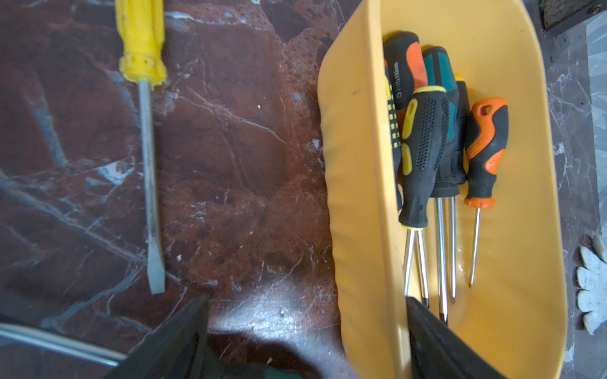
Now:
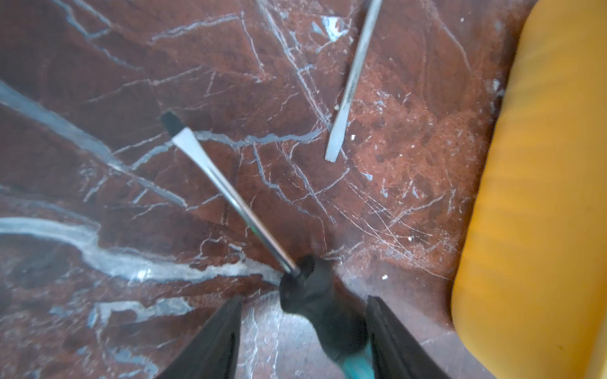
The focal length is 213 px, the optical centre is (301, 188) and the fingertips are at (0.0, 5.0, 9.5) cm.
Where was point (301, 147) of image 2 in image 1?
[118, 297]
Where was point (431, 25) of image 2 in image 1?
[228, 124]
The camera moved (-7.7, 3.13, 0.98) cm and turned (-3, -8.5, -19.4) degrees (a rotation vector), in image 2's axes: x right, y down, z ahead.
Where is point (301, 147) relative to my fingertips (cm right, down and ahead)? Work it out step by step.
Match in image 1: (118, 297)
Lens distortion: small
With the camera's turn undone = (118, 297) rotated by (3, 8.5, 19.4) degrees = (149, 219)
Disparity in x = 149 - 301 = -152 px
Pixels from centre = 149 - 301 = -152 px
Depth = (focal length * move right - pixels from centre * move ahead) / disparity = (213 * (-7.7) - (-152) * 0.98) / (-152) = (-1640.1 - (-148.96)) / (-152) = -1491.14 / (-152) = 9.8 cm
Right of the camera = (x - centre x) * depth / focal length = (301 - 301) * 9.8 / 213 = 0.0 cm
Down from the camera = (y - centre y) * depth / focal length = (147 - 188) * 9.8 / 213 = -1.9 cm
Offset = (right, down, depth) - fingertips = (0.0, -1.9, 9.8) - (0.0, 5.0, 9.5) = (0.0, -6.9, 0.3) cm
Would closing now pinch that exact spot? no
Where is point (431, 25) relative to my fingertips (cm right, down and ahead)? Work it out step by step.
Match in image 1: (228, 124)
Lens distortion: small
With the camera's turn undone = (228, 124) rotated by (3, 8.5, 19.4) degrees = (287, 99)
Disparity in x = 287 - 431 = -144 px
Pixels from centre = 287 - 301 = -14 px
Depth = (focal length * move right - pixels from centre * move ahead) / disparity = (213 * (-7.7) - (-14) * 0.98) / (-144) = (-1640.1 - (-13.72)) / (-144) = -1626.38 / (-144) = 11.3 cm
Right of the camera: about 6.9 cm
Down from the camera: about -8.1 cm
Offset = (right, down, depth) - fingertips = (6.9, -8.1, 11.3) - (0.0, 5.0, 9.5) = (6.9, -13.1, 1.8) cm
Would closing now pinch that exact spot? no
